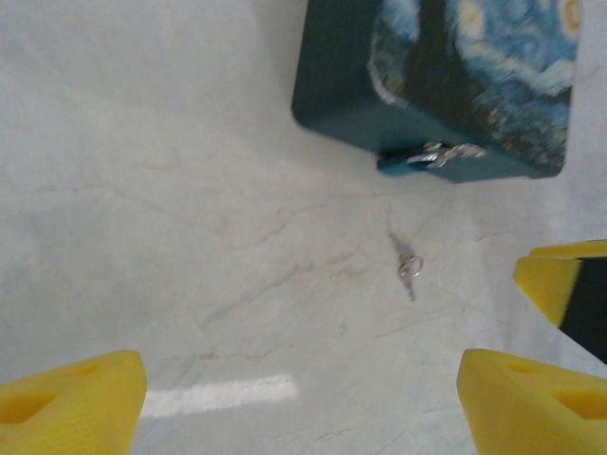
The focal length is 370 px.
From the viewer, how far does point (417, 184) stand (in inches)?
11.06

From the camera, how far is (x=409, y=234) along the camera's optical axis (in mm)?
277

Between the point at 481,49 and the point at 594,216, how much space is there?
1.163 feet

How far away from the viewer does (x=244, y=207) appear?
210mm

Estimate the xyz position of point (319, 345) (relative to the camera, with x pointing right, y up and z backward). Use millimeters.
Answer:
(13, -74, -237)

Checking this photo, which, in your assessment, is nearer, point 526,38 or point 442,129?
point 442,129

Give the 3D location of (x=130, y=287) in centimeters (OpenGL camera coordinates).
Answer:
(-8.2, -2.9, -18.0)

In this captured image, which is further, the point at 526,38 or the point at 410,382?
the point at 410,382

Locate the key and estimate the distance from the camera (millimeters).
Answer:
[408,266], 277 millimeters

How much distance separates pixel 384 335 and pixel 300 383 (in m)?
0.073

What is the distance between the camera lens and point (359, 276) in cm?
25.4

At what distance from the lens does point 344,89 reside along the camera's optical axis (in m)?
0.177

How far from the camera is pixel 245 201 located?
8.28 inches

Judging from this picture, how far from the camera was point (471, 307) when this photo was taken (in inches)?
12.48

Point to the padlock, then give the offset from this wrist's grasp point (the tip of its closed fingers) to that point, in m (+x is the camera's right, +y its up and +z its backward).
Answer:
(436,154), offset (0.083, 0.080, -0.131)

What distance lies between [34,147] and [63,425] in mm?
140

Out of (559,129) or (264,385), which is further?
(559,129)

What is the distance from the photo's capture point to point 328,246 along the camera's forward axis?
9.45 inches

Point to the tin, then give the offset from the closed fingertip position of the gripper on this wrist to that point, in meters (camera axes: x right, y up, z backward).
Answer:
[436,85], offset (0.067, 0.105, -0.087)

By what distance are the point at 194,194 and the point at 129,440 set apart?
129 millimetres
